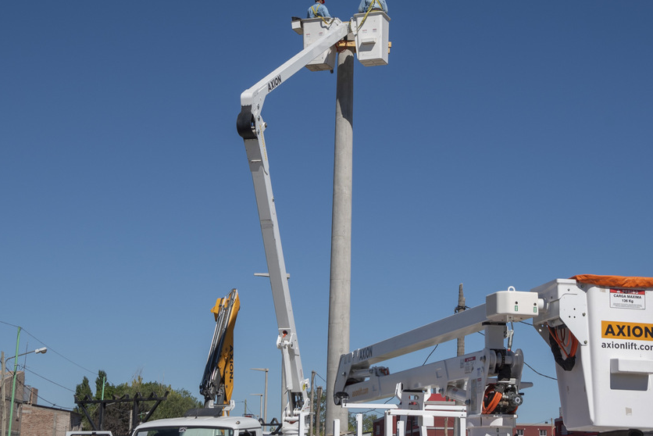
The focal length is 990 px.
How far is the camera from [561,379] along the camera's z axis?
345 inches

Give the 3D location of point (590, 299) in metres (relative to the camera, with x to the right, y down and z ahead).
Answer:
(2.26, 0.70, 8.46)

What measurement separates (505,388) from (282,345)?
11.8 metres

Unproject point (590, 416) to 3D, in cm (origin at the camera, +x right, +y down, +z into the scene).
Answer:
(219, 165, 822)

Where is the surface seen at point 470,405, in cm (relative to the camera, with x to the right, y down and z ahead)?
(142, 184, 977)

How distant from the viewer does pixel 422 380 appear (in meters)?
11.4

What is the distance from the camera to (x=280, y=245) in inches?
819

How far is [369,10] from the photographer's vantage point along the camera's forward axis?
2697 cm

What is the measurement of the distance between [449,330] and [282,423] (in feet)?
16.5

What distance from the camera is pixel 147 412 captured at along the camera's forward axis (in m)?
22.4

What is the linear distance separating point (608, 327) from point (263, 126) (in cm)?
1252

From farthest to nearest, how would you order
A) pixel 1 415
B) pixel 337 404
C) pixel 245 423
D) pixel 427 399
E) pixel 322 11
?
pixel 1 415 → pixel 322 11 → pixel 245 423 → pixel 337 404 → pixel 427 399

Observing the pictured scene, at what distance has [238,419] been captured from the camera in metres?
17.8

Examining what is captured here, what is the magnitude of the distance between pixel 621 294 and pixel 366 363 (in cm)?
621

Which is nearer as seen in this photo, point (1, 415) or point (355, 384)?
point (355, 384)

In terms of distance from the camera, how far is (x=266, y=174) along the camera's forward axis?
19.9 metres

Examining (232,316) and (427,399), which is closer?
(427,399)

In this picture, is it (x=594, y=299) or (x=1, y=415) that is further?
(x=1, y=415)

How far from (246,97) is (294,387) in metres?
6.00

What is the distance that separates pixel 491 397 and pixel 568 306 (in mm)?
1441

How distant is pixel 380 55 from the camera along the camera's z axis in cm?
2719

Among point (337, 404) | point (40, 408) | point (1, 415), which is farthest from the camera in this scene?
point (40, 408)

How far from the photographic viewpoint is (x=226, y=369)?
2206cm
